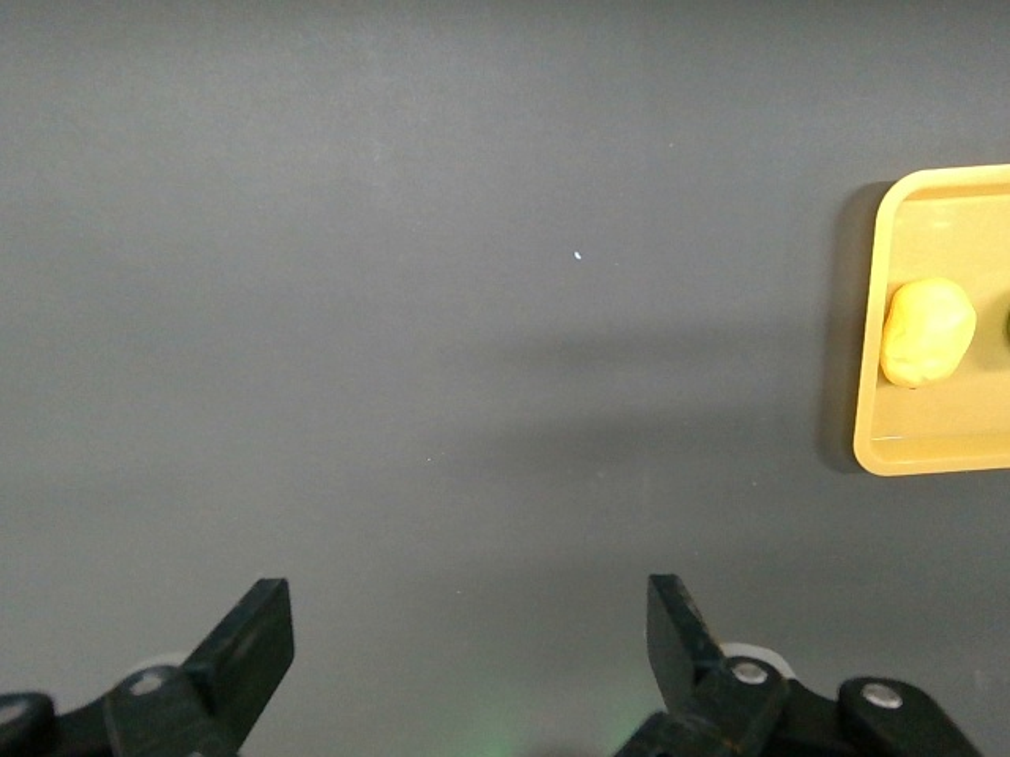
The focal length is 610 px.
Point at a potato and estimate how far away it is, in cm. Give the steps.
Location: (925, 331)
Edges: (910, 388), (944, 278)
Span in pixels = √((944 - 910)² + (388 - 278)²) = 115 px
True span ≈ 9.3 cm
Distance from the camera = focal length · true span / span in pixels = 610 · 9.3 / 115 = 49.3 cm
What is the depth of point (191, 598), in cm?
59.1
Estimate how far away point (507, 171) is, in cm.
49.2
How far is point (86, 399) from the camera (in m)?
0.534
